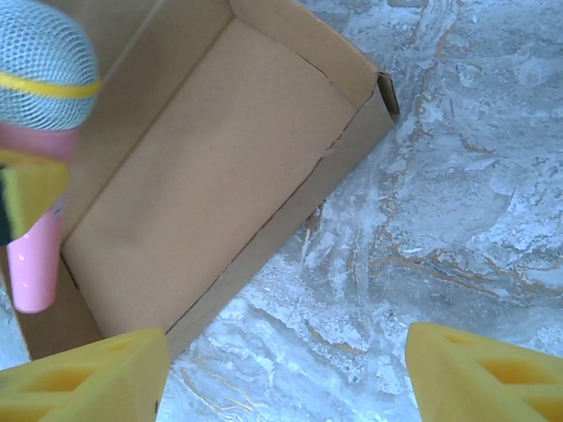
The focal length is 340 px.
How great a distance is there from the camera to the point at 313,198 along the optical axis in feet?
0.669

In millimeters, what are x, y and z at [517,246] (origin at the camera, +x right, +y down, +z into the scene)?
(119, 18, 172)

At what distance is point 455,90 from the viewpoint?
0.638ft

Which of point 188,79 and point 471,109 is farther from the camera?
point 188,79

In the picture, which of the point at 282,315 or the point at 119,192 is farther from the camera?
the point at 119,192

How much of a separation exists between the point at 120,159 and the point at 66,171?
4.78 inches

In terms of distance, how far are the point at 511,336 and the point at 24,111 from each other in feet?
0.852

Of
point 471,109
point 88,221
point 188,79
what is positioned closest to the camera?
point 471,109

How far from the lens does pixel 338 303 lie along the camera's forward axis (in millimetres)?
206

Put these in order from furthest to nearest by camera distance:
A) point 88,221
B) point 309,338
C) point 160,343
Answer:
1. point 88,221
2. point 309,338
3. point 160,343

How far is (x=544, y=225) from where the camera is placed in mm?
168

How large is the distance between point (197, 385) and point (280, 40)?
0.252 m

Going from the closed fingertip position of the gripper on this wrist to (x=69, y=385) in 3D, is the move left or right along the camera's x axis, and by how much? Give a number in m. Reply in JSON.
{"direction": "left", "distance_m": 0.047}

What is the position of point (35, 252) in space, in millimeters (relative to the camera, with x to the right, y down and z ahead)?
(-145, 24, 199)

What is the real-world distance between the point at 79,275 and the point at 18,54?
8.27 inches

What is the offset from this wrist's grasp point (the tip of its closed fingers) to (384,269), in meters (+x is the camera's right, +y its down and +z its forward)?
(0.058, -0.002, 0.104)

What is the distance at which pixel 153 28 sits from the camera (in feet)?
0.798

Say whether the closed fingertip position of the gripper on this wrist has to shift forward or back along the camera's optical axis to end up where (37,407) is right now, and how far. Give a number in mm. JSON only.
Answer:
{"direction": "back", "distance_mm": 35}

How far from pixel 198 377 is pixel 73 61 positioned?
209mm

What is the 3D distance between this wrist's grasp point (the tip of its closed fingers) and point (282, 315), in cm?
13.0

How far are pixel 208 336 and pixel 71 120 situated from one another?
16.0 centimetres

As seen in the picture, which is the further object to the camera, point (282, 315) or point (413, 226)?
point (282, 315)

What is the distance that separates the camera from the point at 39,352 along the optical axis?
0.239 metres

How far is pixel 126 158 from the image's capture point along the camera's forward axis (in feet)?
0.994

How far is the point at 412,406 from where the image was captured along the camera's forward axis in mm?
182

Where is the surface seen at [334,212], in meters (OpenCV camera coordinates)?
(0.032, 0.001, 0.215)

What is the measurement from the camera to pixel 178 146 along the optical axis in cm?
27.7
